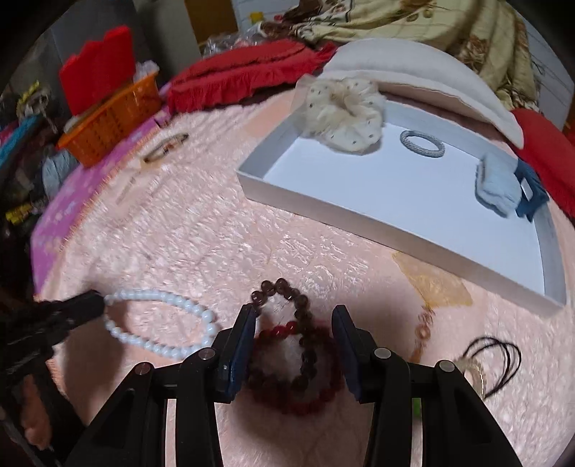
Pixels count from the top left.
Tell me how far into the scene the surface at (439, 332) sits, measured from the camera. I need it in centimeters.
12 centimeters
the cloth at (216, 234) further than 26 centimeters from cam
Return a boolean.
false
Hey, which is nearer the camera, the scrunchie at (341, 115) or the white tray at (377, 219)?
the white tray
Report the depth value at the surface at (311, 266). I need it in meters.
0.16 meters
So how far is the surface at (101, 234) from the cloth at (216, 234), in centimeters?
18 centimeters
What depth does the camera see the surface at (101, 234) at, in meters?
0.21 meters
